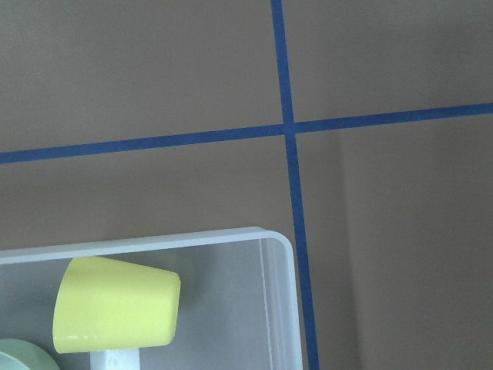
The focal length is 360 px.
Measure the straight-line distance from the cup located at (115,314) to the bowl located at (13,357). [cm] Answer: approx 11.6 centimeters
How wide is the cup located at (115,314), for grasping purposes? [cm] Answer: roughly 8.8 centimeters
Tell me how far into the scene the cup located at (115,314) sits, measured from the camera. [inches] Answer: The depth is 10.4 inches.
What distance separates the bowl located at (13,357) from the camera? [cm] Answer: The bowl located at (13,357) sits about 30.0 centimeters away.
